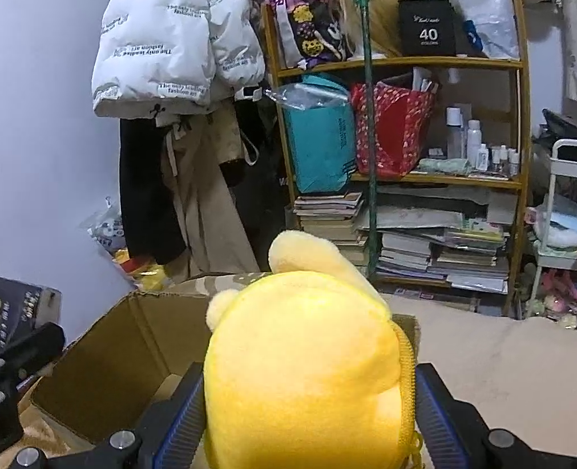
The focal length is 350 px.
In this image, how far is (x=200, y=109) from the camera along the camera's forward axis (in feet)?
3.147

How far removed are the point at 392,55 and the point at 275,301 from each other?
0.951 meters

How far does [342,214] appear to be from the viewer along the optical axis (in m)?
1.021

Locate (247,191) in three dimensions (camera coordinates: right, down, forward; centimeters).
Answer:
(-13.5, -14.3, 115.0)

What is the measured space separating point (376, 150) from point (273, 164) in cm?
37.9

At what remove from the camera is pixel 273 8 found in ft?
2.816

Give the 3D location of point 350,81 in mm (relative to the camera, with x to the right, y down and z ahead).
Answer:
(165, -432, 909)

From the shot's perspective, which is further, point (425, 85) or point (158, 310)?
point (425, 85)

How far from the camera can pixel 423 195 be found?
3.189 ft

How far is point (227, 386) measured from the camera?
9.7 cm

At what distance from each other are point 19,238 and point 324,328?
1.156 metres

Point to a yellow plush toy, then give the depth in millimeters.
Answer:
(308, 401), 92 millimeters

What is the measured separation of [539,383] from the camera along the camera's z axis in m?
0.255

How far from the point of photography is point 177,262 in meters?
1.101

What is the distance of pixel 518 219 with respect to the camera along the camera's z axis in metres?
0.827

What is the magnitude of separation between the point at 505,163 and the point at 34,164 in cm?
141.4

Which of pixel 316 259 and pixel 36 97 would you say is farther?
pixel 36 97
